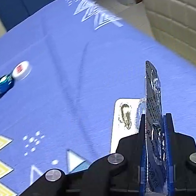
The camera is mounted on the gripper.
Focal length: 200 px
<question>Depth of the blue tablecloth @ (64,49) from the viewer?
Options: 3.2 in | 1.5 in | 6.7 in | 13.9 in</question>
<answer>13.9 in</answer>
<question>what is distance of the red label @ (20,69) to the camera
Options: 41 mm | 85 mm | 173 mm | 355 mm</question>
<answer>355 mm</answer>
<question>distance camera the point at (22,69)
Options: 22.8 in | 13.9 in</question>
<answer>13.9 in</answer>
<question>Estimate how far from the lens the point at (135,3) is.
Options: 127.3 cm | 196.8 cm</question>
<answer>196.8 cm</answer>
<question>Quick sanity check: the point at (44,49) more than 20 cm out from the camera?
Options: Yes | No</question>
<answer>Yes</answer>
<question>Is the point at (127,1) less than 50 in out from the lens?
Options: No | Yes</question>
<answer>No</answer>
